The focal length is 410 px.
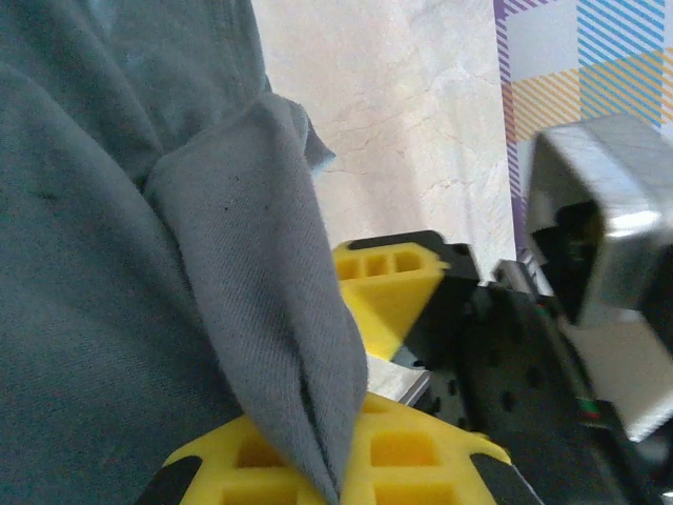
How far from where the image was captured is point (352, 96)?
324mm

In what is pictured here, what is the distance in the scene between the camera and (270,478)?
0.193ft

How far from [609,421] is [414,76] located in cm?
34.6

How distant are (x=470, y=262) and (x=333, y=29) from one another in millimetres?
230

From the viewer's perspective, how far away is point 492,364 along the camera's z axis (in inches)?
5.74

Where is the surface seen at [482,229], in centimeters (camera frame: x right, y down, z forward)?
(19.0, -3.0, 51.7)

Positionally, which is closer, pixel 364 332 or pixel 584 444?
pixel 584 444

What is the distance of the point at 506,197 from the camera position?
572 millimetres

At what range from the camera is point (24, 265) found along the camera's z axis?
139 millimetres

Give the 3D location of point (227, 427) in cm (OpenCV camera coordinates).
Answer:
(-1.8, 3.0, 7.2)

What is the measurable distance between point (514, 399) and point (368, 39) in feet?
0.99

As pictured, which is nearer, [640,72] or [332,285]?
[332,285]

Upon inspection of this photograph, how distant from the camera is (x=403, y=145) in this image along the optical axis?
0.38 metres

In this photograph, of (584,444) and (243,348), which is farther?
(584,444)

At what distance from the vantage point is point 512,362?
135 mm

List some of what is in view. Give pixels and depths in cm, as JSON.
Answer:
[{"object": "t-shirt", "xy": [252, 263], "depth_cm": 8.3}]

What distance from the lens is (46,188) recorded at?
14.7cm

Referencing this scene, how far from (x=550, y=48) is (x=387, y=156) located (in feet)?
1.20
